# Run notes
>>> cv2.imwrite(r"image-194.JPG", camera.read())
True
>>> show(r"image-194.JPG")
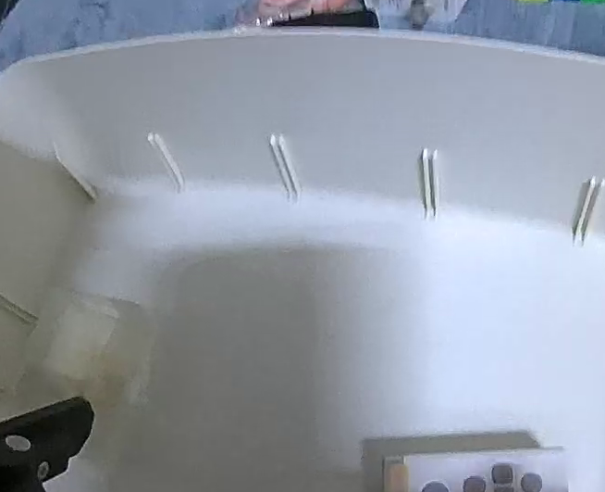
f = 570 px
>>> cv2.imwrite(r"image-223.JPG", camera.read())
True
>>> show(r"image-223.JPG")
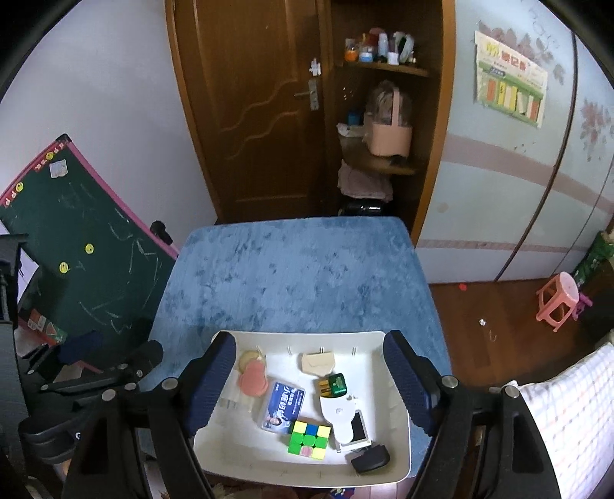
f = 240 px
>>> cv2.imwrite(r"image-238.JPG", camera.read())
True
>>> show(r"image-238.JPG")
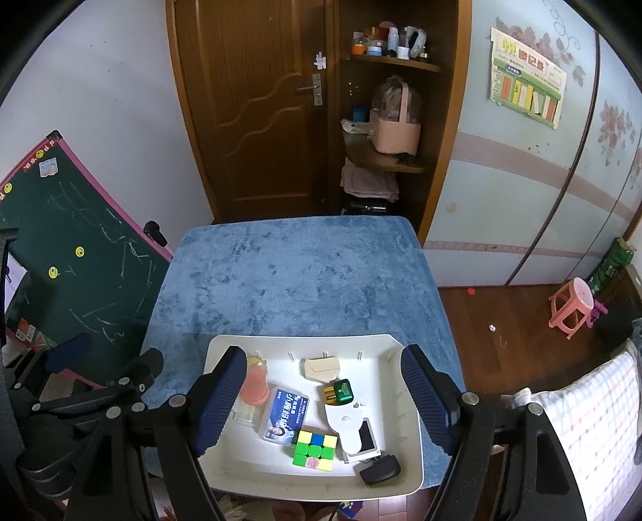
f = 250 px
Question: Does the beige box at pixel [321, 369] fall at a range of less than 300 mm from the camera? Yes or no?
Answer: no

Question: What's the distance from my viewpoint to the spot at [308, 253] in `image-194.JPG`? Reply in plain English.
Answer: From the lens, the spot at [308, 253] in `image-194.JPG` is about 225 mm away.

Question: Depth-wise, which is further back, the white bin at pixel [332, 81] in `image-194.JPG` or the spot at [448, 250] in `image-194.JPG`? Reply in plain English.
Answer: Of the pair the white bin at pixel [332, 81] in `image-194.JPG` and the spot at [448, 250] in `image-194.JPG`, the one farther out is the spot at [448, 250] in `image-194.JPG`.

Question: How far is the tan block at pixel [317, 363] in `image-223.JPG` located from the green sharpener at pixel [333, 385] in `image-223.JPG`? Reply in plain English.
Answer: The tan block at pixel [317, 363] in `image-223.JPG` and the green sharpener at pixel [333, 385] in `image-223.JPG` sit about 66 mm from each other.

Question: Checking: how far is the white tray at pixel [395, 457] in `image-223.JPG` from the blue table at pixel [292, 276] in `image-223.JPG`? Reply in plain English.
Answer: From the white tray at pixel [395, 457] in `image-223.JPG` to the blue table at pixel [292, 276] in `image-223.JPG` it is 426 mm.

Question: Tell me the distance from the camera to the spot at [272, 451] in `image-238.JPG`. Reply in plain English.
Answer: From the lens, the spot at [272, 451] in `image-238.JPG` is about 319 mm away.

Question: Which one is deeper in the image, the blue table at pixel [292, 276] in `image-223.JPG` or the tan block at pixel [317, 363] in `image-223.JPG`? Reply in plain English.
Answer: For the tan block at pixel [317, 363] in `image-223.JPG` versus the blue table at pixel [292, 276] in `image-223.JPG`, the deeper object is the blue table.

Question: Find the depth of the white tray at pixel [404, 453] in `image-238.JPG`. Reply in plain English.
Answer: The camera is separated from the white tray at pixel [404, 453] in `image-238.JPG` by 293 mm.

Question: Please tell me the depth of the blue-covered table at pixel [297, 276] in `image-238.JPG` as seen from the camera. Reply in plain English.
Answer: The distance from the camera to the blue-covered table at pixel [297, 276] in `image-238.JPG` comes out to 534 mm.

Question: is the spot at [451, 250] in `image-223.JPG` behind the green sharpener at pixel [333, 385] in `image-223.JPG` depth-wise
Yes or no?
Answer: yes

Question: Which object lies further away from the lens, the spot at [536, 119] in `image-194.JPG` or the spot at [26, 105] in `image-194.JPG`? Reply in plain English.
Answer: Between the spot at [536, 119] in `image-194.JPG` and the spot at [26, 105] in `image-194.JPG`, the more distant from the lens is the spot at [26, 105] in `image-194.JPG`.

